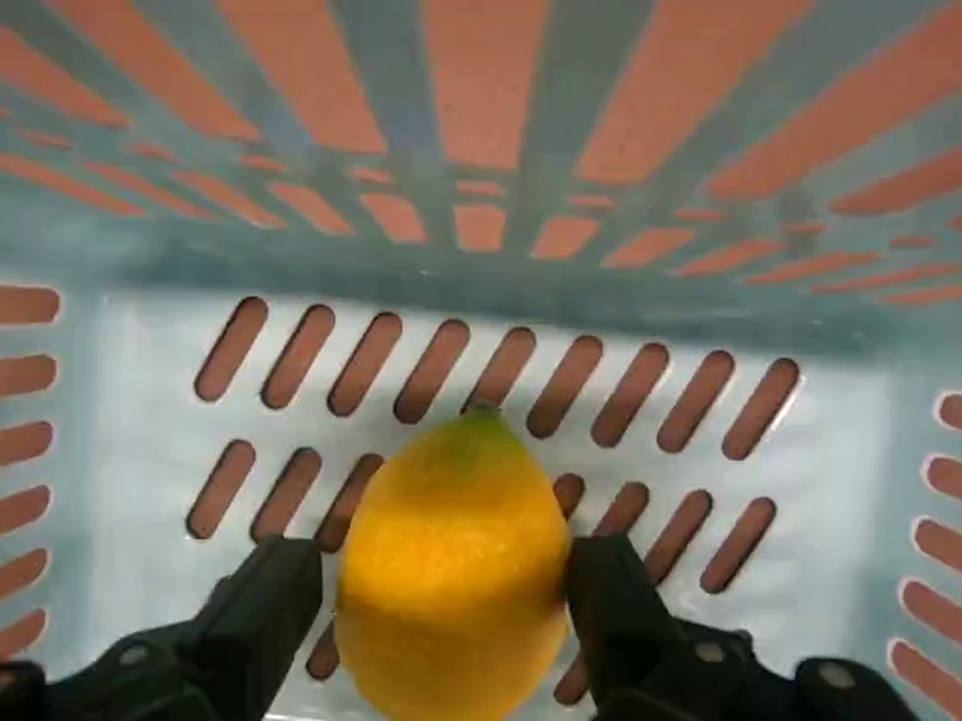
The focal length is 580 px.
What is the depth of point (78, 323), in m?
0.174
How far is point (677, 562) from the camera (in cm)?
19.6
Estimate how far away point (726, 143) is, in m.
0.072
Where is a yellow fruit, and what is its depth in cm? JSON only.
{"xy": [448, 627], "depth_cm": 11.5}
